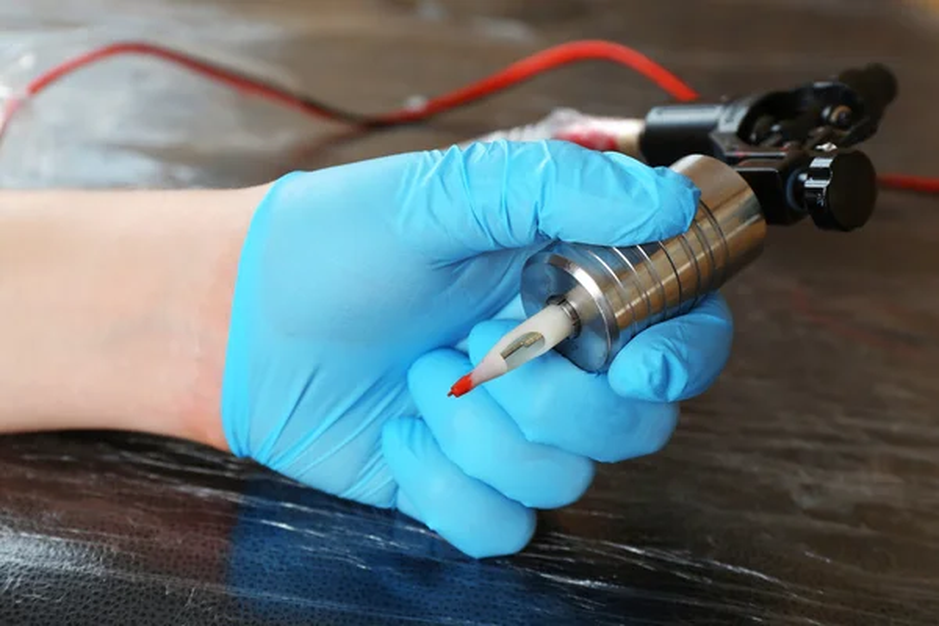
the white needle cartridge located at <520, 346> depth value:
29.8 cm
the spot at <640, 373> distance from the white needle cartridge located at <520, 346>:
3.1 cm
estimated 3D distance, the tattoo machine located at <726, 221> to the stainless steel grip tube located at <647, 268>:
2.6 cm
closest to lens, the spot at <819, 465> or the tattoo machine located at <726, 221>:
the tattoo machine located at <726, 221>
depth of the blue latex glove located at <415, 302>:
34.2 cm
estimated depth of the stainless steel grip tube located at <647, 268>:
30.0 cm
the spot at <653, 204> camera range:
30.2 cm
